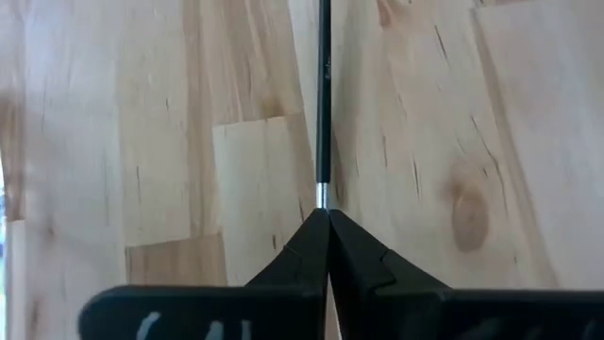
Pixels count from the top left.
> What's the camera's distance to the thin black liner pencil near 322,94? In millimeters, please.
142 mm
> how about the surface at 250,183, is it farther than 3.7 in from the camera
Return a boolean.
True
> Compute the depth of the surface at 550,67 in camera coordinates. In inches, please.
5.7 in
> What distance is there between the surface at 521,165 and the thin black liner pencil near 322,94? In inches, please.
3.8 in
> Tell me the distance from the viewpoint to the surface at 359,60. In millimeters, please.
147 mm
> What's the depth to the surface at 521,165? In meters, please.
0.138 m
